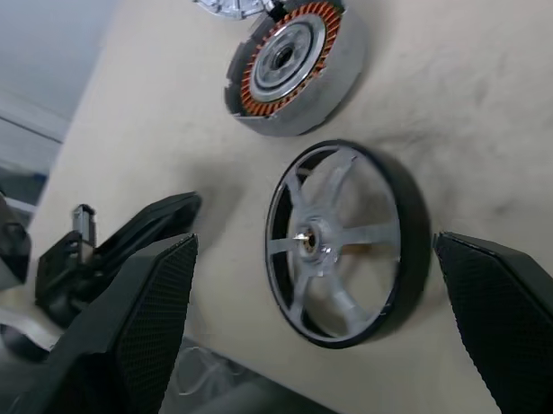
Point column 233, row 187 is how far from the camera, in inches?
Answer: 9 inches
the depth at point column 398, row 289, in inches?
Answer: 4 inches
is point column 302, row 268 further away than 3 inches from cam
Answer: yes
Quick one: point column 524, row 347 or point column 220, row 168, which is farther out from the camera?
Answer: point column 220, row 168
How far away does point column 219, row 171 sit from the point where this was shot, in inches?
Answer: 10 inches
